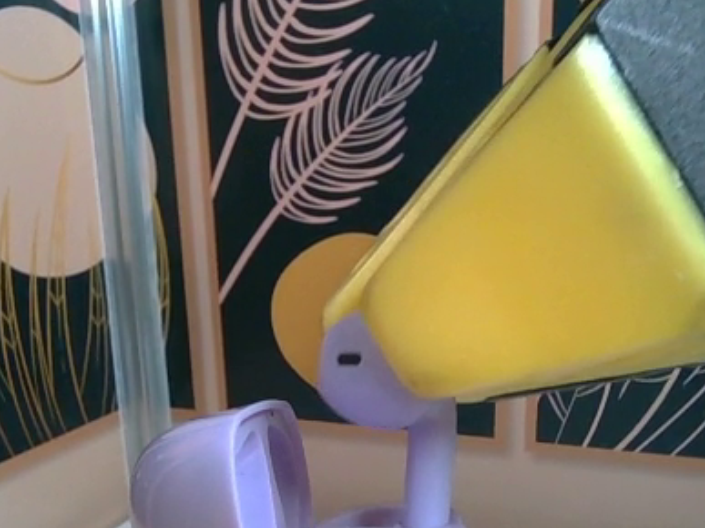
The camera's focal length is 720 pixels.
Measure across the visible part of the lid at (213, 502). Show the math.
Actual size ≈ 2.3 cm
Opposite edges: (132, 502), (310, 502)
Size in the image = 310 − 132 = 178 px
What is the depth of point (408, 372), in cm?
8.2
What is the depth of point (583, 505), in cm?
72.0
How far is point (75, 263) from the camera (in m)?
0.750
